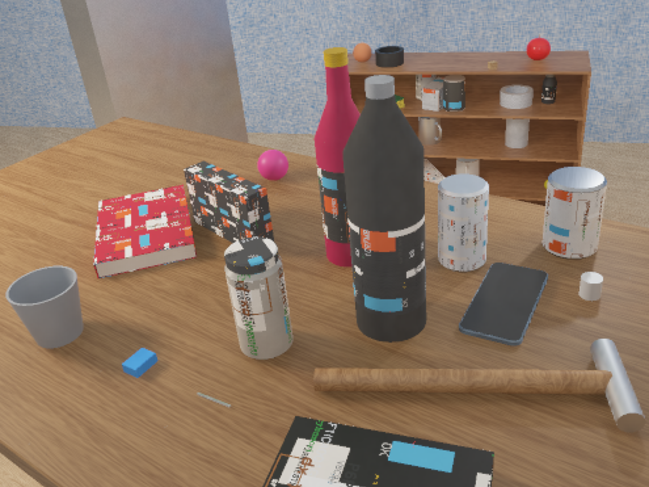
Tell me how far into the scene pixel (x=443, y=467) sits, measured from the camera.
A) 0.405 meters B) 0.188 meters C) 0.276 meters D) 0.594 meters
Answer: D
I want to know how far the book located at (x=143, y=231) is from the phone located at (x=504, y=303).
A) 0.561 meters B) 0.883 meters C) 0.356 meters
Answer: A
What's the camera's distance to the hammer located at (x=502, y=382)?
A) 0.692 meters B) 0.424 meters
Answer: A
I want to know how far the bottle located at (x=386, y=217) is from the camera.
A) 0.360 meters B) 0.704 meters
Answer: B
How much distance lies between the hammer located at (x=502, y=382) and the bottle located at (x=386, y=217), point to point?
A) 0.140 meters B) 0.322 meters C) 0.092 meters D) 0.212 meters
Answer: D
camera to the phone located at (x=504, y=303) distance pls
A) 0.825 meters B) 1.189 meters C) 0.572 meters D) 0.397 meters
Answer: A
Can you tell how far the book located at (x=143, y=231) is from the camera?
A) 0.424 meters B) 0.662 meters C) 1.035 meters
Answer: C
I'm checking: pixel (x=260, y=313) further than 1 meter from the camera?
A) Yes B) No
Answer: B
